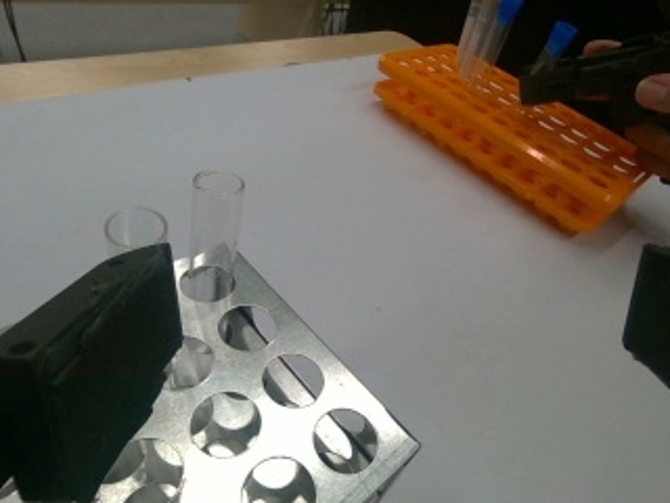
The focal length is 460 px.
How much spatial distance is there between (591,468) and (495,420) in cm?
5.0

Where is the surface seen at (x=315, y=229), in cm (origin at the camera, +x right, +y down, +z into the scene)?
(-1.3, -1.4, 30.2)

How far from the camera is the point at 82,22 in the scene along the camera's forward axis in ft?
6.02

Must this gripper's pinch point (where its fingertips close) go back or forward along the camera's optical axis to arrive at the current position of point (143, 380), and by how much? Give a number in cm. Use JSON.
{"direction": "back", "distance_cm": 3.5}

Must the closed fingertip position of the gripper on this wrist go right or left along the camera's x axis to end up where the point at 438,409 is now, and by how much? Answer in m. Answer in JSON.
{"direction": "right", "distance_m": 0.037}

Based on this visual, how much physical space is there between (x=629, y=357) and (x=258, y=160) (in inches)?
11.23

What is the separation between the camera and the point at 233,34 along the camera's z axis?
213.4 centimetres

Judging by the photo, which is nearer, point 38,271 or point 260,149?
point 38,271

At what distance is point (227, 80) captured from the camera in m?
0.42

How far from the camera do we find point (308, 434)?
4.99 inches

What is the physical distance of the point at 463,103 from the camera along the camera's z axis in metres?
0.38

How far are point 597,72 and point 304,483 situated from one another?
329 millimetres

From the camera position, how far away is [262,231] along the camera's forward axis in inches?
11.47

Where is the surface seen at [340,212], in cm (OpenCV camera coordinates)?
(0.4, -2.7, 32.1)

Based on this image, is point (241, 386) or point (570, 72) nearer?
point (241, 386)

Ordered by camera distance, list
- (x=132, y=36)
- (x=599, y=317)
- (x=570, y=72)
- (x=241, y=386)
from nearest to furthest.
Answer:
(x=241, y=386), (x=599, y=317), (x=570, y=72), (x=132, y=36)

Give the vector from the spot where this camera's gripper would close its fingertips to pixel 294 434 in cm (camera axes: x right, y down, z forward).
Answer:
(-2.5, 4.3, 1.3)

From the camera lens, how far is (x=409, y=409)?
0.22 meters

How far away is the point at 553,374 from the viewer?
253mm

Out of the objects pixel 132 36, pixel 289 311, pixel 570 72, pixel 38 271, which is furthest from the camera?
pixel 132 36

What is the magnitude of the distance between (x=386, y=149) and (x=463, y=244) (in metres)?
0.12

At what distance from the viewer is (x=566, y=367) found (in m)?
0.26

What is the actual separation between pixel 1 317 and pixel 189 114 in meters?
0.21

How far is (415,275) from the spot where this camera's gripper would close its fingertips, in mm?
181

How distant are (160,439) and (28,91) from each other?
38.1cm

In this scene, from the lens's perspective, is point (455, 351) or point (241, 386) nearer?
point (241, 386)

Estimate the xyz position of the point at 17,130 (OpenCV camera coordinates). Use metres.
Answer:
(-0.214, -0.081, 0.314)
